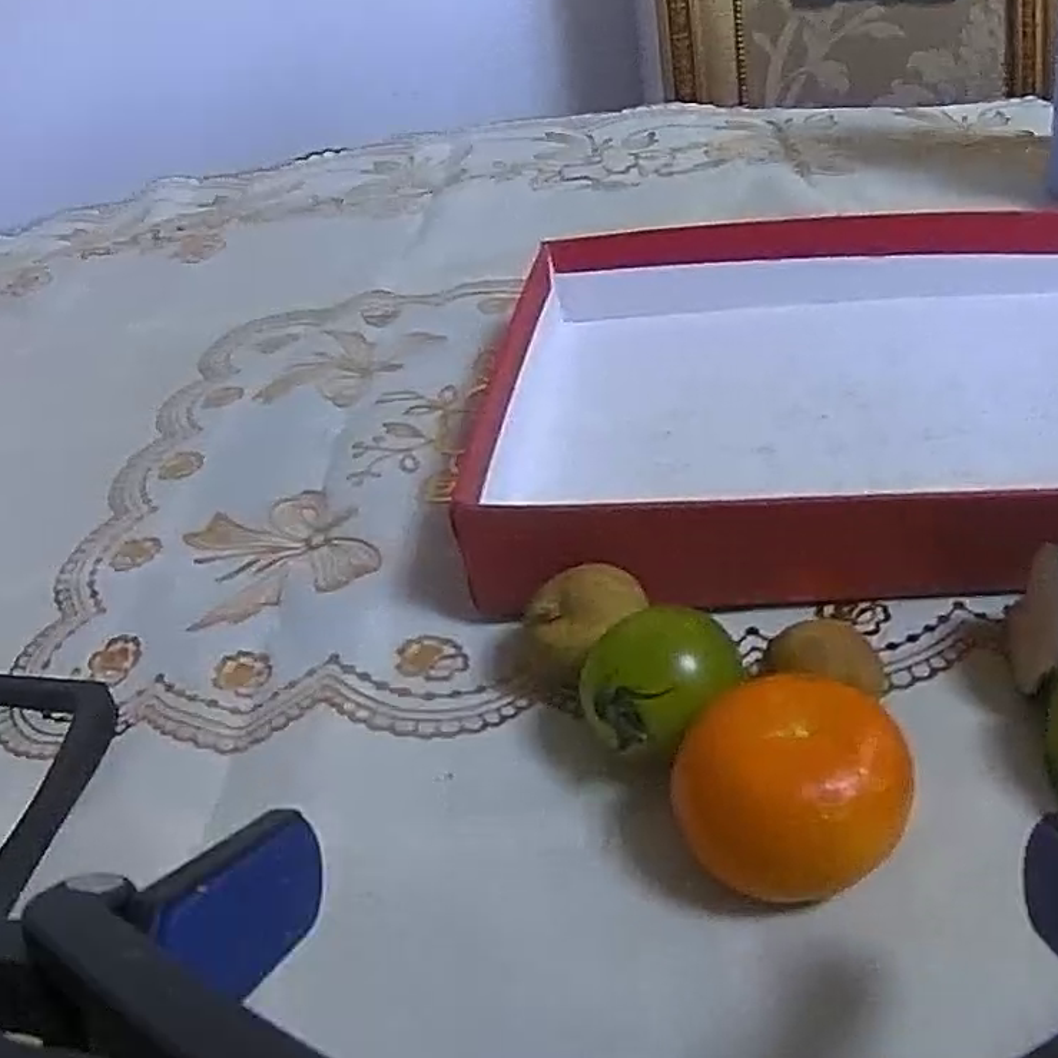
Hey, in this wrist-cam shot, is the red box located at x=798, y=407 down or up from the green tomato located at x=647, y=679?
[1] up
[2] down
[1]
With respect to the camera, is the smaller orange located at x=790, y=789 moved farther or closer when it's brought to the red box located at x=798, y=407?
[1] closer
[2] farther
[2]
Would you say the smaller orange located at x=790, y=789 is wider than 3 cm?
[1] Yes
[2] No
[1]
